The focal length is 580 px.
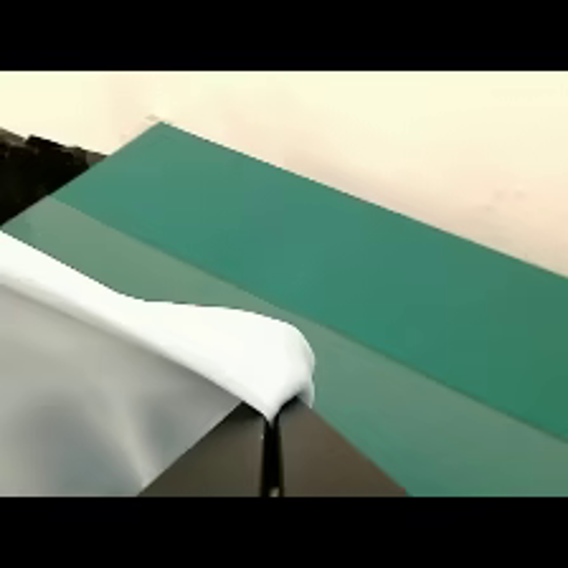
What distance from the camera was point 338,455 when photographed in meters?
0.123
